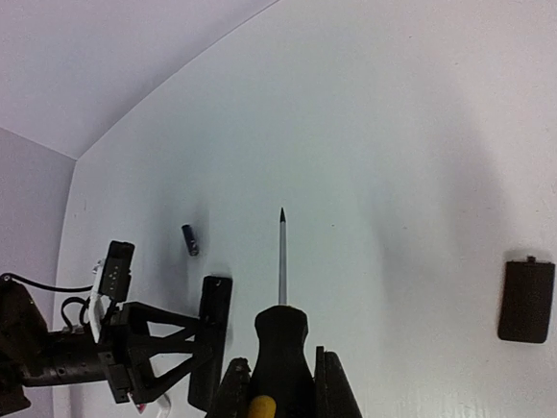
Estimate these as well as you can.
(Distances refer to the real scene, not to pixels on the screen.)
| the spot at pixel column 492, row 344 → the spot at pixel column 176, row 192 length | 42 cm. |
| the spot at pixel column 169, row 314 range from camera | 34 cm. |
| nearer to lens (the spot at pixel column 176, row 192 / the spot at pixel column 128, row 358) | The spot at pixel column 128, row 358. |
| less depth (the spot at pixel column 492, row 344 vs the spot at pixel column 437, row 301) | The spot at pixel column 492, row 344. |
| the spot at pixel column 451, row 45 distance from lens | 27 cm. |
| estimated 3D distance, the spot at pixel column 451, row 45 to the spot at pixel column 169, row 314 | 41 cm. |
